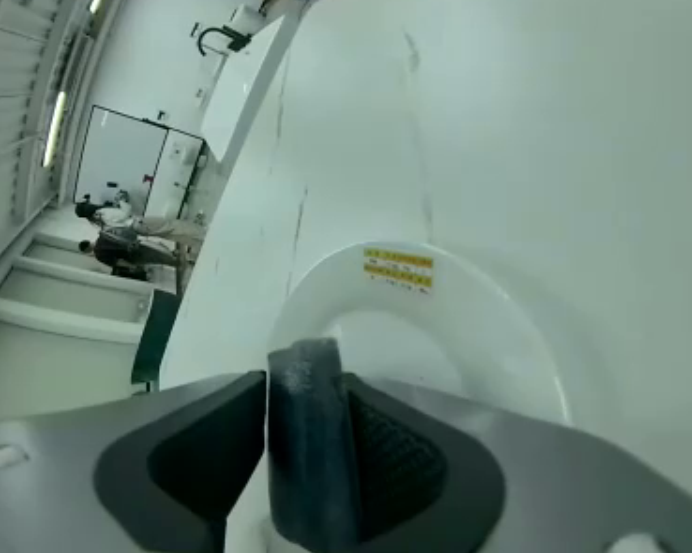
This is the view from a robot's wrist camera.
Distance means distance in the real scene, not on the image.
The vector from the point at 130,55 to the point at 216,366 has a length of 6256 mm.
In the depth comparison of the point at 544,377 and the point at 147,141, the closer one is the point at 544,377.
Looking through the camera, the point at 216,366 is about 287 mm away.
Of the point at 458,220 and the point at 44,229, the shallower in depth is the point at 458,220.
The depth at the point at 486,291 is 93 mm.
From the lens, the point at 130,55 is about 3299 mm away.
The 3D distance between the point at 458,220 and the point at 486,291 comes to 32 mm.
